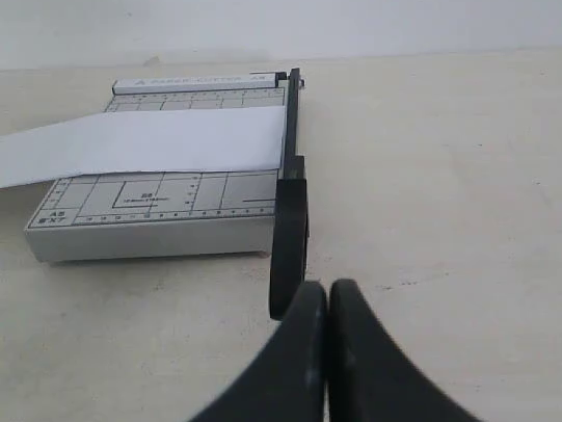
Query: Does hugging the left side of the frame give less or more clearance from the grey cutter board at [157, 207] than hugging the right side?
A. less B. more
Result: A
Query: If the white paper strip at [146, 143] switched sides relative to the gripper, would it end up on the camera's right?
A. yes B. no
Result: A
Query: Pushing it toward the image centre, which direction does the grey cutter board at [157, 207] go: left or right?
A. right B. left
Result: A
